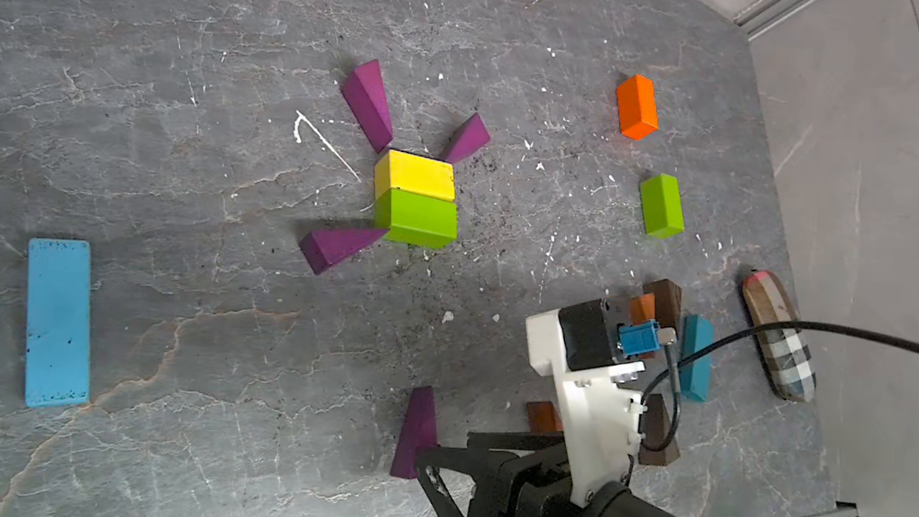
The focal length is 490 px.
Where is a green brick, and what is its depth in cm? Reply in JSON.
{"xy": [419, 219], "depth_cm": 37.7}
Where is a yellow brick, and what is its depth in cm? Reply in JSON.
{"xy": [410, 172], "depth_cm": 38.0}
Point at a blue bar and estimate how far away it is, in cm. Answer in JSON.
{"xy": [58, 258], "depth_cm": 27.3}
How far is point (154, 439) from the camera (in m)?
0.291
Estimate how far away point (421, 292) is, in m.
0.399
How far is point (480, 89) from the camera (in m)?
0.474
